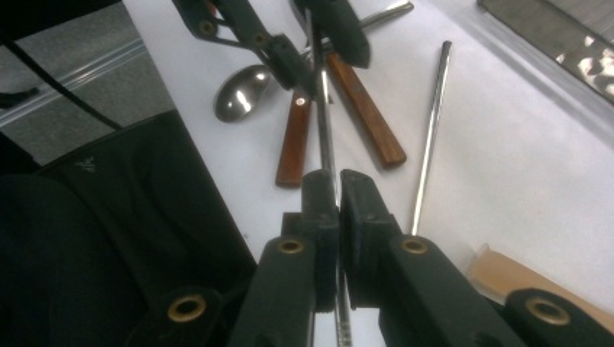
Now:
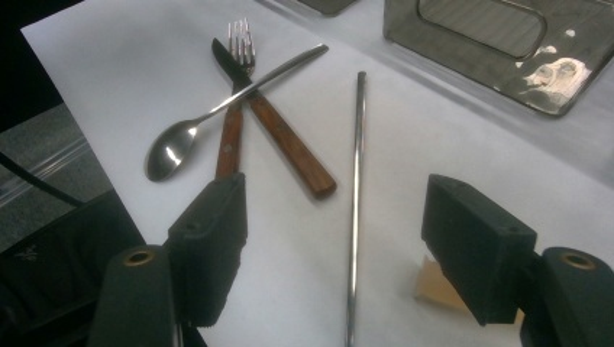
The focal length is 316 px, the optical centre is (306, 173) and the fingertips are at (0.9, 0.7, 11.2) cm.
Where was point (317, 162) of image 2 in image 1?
[390, 132]
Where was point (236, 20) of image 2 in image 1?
out of view
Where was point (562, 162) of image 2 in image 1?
out of view
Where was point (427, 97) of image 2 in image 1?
[512, 81]
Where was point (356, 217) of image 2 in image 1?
[421, 193]
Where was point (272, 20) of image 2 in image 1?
out of view
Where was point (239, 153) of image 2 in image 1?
[311, 109]
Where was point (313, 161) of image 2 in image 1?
[387, 130]
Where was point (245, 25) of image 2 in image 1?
out of view
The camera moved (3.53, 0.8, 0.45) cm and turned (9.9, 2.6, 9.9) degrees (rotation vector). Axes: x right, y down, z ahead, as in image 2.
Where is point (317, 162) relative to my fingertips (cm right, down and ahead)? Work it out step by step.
Match in image 1: (390, 132)
Lens distortion: small
Corrected for the turn = (390, 132) rotated by (-9.9, -2.6, -9.9) degrees = (371, 174)
Disparity in x = 371 − 317 = 54 px
Pixels from centre = 371 − 306 = 65 px
Depth = (focal length × move right − pixels from centre × move ahead) ÷ disparity = (316 × 3.53 − 65 × 0.45) ÷ 54 = (1115.48 − 29.25) ÷ 54 = 1086.23 ÷ 54 = 20.1 cm
Right of the camera = (x − centre x) × depth ÷ focal length = (317 − 306) × 20.1 ÷ 316 = 0.7 cm
Down from the camera = (y − centre y) × depth ÷ focal length = (162 − 173) × 20.1 ÷ 316 = -0.7 cm
Offset = (right, down, depth) − fingertips = (0.7, -0.7, 20.1) − (0.9, 0.7, 11.2) = (-0.2, -1.4, 8.9) cm
Between the fingers? no
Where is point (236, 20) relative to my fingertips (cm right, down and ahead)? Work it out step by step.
Match in image 1: out of view, so can't triangulate
Estimated depth ≈ 30.1 cm
Right of the camera = (x − centre x) × depth ÷ focal length = (236 − 306) × 30.1 ÷ 316 = -6.7 cm
Down from the camera = (y − centre y) × depth ÷ focal length = (20 − 173) × 30.1 ÷ 316 = -14.6 cm
Offset = (right, down, depth) − fingertips = (-6.7, -14.6, 30.1) − (0.9, 0.7, 11.2) = (-7.6, -15.3, 18.9) cm
Between the fingers? no
